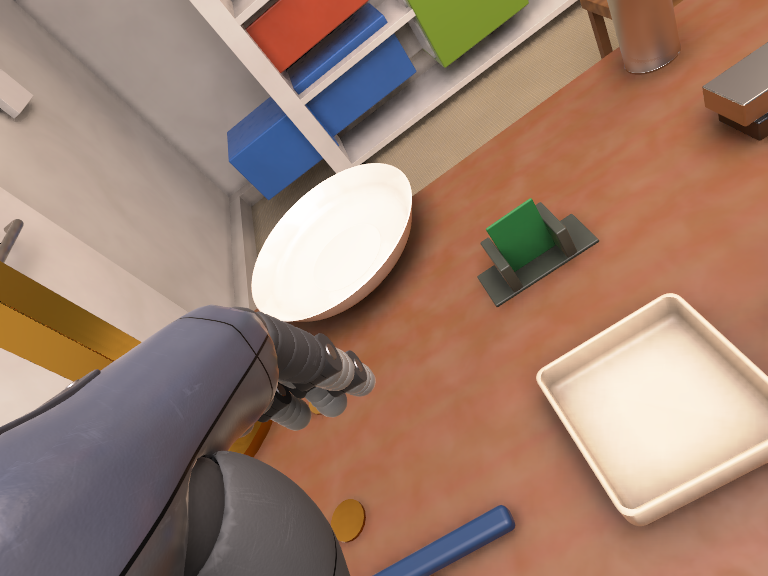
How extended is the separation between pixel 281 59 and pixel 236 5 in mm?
279

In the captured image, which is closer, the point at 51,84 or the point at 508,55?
the point at 51,84

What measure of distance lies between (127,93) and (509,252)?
2.61m

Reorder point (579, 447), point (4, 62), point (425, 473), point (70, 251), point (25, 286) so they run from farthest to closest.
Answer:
point (4, 62), point (70, 251), point (25, 286), point (425, 473), point (579, 447)

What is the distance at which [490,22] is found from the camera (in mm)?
2223

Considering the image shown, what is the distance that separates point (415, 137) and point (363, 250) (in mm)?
1789

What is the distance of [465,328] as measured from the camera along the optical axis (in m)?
0.62

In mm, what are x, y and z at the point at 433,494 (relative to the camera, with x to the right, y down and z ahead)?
(51, 212, 518)

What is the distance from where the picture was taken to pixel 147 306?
164.3 cm

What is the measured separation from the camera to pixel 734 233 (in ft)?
1.64

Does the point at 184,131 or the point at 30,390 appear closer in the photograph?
the point at 30,390

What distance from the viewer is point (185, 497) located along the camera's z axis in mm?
83

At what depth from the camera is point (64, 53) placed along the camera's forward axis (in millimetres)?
2323

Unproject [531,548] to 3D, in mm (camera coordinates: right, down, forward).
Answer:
(129, 228, 440)

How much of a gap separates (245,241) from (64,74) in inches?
41.61

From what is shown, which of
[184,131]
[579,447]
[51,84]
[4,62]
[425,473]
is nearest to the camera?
[579,447]

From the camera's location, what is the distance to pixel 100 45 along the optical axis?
2.39 meters

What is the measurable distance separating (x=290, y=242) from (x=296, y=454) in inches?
15.54

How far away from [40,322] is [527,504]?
56.0 cm

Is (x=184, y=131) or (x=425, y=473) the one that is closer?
(x=425, y=473)

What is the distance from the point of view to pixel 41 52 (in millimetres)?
2149

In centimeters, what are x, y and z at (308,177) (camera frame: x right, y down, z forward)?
(-42.6, -62.3, 284.0)

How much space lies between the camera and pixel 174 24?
241.6 centimetres
